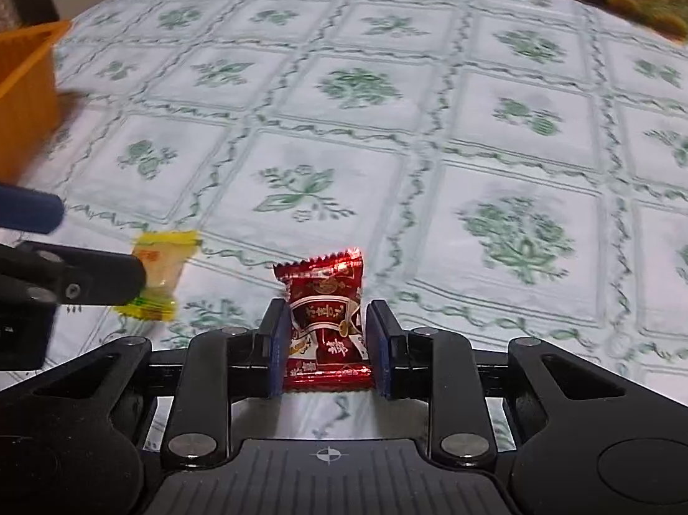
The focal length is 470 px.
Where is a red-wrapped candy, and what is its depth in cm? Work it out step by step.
Location: (325, 329)
Edges: (317, 256), (327, 390)
Size in the image = √((327 - 317)² + (390 - 256)²) = 134 px
Real size ≈ 4.4 cm
Distance from the camera = focal length × real size / size in the image = 470 × 4.4 / 134 = 15.4 cm
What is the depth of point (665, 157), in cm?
21.0
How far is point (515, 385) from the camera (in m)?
0.079
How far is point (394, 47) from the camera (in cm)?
30.6
